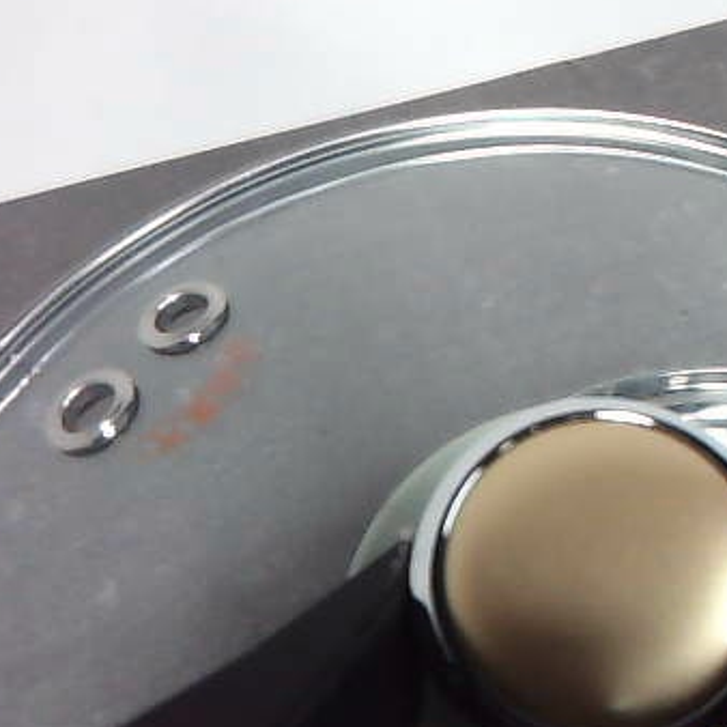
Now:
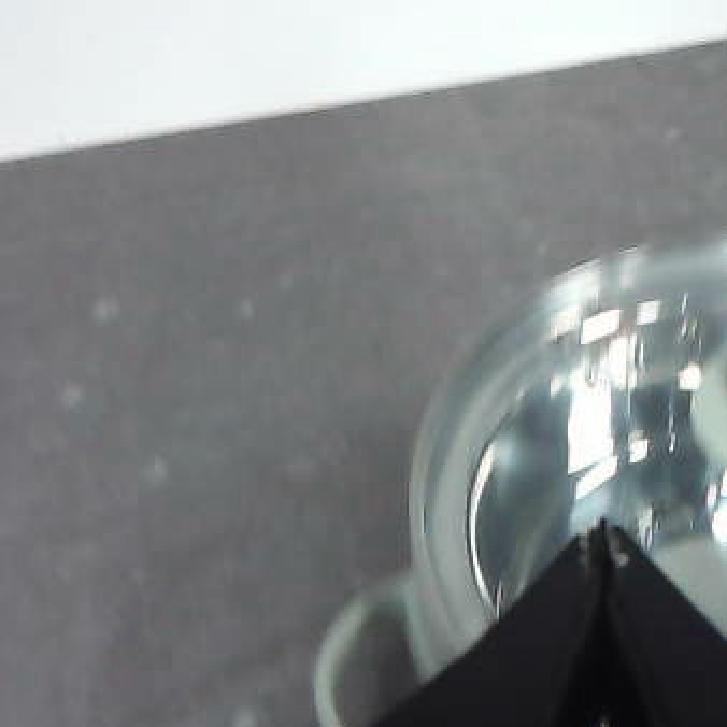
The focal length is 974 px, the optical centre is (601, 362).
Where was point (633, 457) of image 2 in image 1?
hidden
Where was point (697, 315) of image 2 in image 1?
hidden
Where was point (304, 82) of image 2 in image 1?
[224, 118]
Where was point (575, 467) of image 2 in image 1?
hidden
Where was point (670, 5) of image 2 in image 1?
[604, 8]
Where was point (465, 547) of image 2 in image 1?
out of view
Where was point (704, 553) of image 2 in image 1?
hidden
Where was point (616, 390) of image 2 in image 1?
hidden
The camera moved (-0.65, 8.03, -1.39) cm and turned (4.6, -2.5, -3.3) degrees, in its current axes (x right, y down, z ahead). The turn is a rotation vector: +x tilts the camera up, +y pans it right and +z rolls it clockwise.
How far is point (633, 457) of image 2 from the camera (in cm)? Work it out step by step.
Same point in image 1: hidden, so can't triangulate
Depth by eye ≈ 40.6 cm
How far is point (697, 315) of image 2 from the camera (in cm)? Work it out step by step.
Same point in image 1: hidden, so can't triangulate
Depth by eye ≈ 38.7 cm
